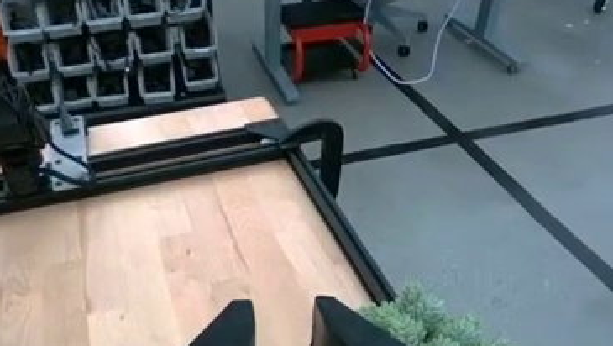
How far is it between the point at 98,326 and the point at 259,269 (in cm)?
19.2

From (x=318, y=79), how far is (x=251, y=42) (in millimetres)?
540

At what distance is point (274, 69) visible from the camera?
2.867m

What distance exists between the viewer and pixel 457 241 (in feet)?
6.598

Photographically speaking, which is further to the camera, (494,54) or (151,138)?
(494,54)

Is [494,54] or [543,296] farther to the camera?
[494,54]

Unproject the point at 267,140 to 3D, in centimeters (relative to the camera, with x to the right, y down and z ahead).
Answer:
(-6.0, -4.7, 81.1)

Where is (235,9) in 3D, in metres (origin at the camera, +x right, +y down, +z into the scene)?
(-0.483, -1.077, 3.691)

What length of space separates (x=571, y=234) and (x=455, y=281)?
1.680ft

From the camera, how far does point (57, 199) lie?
27.77 inches

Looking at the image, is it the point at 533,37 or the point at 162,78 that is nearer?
the point at 162,78

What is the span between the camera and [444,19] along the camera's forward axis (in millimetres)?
3574

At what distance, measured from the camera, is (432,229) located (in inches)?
80.96

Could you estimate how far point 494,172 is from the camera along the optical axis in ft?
7.752

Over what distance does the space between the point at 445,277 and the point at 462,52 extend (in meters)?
1.771

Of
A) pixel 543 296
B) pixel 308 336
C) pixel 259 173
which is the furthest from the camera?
pixel 543 296

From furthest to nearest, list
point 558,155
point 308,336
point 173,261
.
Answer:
point 558,155 → point 173,261 → point 308,336

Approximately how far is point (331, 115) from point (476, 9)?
1.546m

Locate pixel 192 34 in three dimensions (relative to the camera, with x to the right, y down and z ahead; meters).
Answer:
(-0.513, -0.610, 2.430)

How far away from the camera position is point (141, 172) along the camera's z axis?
746mm

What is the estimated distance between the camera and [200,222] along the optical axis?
0.686 m

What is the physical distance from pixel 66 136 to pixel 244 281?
1.291 ft

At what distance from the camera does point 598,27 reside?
357.0cm
